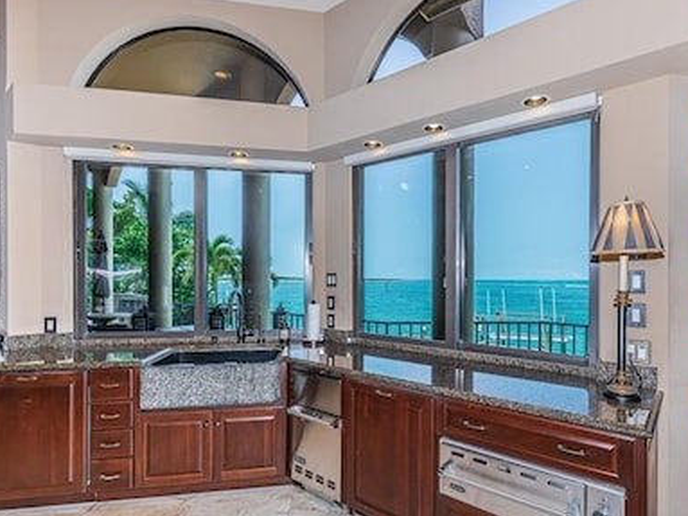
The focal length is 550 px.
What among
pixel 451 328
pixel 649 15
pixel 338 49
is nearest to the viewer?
pixel 649 15

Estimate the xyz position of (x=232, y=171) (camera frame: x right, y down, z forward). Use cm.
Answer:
(-88, -69, 454)

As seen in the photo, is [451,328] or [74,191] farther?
[74,191]

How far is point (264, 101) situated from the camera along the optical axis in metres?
4.42

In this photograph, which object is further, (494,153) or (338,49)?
(338,49)

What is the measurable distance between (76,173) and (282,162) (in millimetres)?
1494

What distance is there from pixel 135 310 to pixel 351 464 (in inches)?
87.4

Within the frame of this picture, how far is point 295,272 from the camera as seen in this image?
457cm

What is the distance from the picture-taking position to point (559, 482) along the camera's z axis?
2.04 m

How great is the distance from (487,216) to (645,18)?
1.54 metres

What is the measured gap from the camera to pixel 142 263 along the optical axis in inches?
174

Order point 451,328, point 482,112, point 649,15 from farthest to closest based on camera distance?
point 451,328
point 482,112
point 649,15

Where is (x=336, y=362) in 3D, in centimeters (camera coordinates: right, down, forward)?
(-3, 65, 339)

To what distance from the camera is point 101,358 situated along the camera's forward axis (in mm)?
3623

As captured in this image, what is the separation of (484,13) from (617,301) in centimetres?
202

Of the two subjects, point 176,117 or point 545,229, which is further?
point 176,117

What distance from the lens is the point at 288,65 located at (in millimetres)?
4337

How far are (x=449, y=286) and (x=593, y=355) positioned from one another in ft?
3.62

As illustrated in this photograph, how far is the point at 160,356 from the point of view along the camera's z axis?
12.2 feet

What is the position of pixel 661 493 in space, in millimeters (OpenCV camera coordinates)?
(1466, 1086, 2370)

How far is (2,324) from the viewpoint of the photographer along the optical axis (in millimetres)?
4037

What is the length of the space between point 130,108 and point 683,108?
3314mm

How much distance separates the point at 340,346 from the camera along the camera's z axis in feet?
13.6
